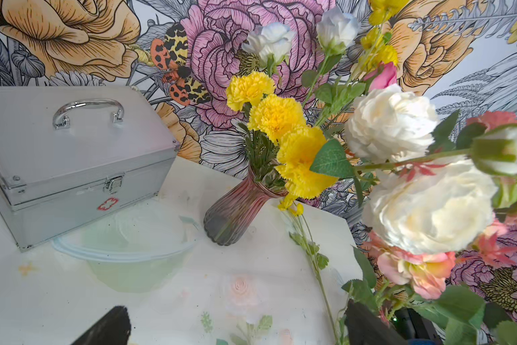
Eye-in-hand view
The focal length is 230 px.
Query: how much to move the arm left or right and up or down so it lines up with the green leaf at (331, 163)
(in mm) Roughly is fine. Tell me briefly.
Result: It needs 79 mm to the right and 20 mm up.
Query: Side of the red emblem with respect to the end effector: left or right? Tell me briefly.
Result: I'm going with left.
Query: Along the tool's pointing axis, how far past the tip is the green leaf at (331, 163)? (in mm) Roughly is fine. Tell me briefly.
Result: Around 123 mm to go.
